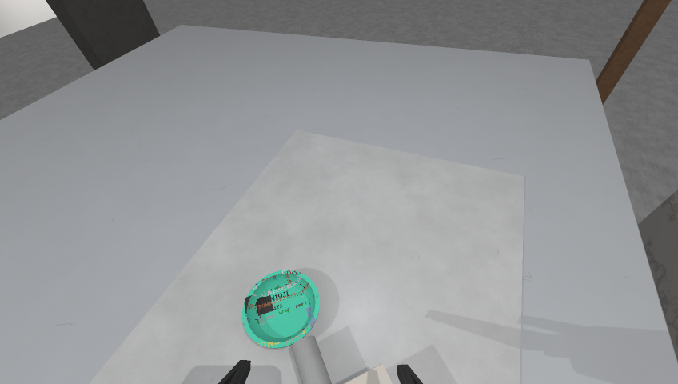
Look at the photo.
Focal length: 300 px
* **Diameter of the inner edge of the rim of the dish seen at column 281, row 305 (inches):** 2.3
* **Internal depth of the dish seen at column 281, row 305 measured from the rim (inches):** 0.5
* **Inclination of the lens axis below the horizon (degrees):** 48
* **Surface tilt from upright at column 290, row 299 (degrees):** 90
